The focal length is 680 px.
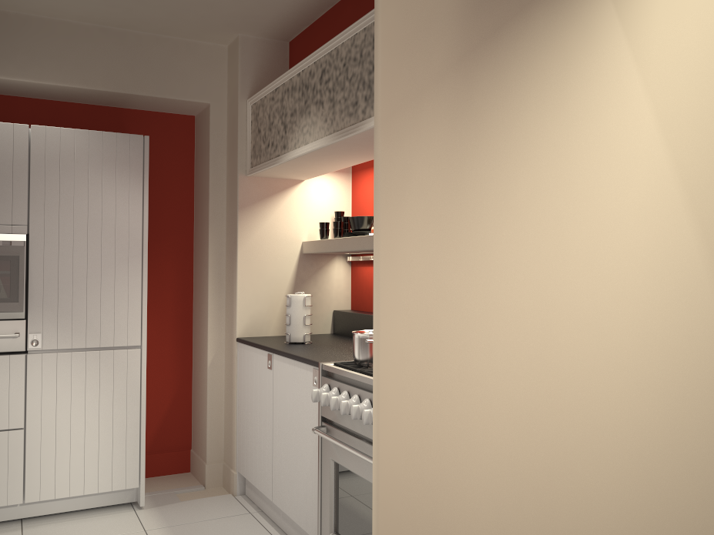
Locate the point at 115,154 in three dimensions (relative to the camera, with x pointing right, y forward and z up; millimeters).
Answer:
(-1440, 4104, 677)

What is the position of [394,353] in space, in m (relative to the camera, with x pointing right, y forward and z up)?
(0.02, 0.33, -0.04)

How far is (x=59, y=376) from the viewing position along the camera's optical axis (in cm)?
397

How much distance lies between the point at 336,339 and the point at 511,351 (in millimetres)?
4099

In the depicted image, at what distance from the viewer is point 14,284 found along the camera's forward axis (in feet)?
12.6

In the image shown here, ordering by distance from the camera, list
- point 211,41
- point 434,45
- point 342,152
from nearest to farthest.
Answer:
1. point 434,45
2. point 342,152
3. point 211,41

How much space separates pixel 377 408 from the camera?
35 cm

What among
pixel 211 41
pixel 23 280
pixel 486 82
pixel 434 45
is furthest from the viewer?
pixel 211 41

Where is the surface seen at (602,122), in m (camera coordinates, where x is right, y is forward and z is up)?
(0.08, 0.21, 0.05)

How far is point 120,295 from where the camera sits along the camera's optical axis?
4.12 m

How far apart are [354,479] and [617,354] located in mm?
2890

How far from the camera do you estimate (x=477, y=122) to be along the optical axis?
274mm

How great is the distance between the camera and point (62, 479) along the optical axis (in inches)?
156

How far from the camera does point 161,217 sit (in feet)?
16.2

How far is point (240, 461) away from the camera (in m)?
4.38

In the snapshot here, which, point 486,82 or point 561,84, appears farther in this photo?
point 486,82

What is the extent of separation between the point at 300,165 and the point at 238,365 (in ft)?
4.53

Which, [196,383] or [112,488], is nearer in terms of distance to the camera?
[112,488]

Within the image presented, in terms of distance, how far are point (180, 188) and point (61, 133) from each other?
1130 mm

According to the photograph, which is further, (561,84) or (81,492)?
(81,492)

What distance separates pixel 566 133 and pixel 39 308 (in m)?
4.15

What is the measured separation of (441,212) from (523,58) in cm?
8

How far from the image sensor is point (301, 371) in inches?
137
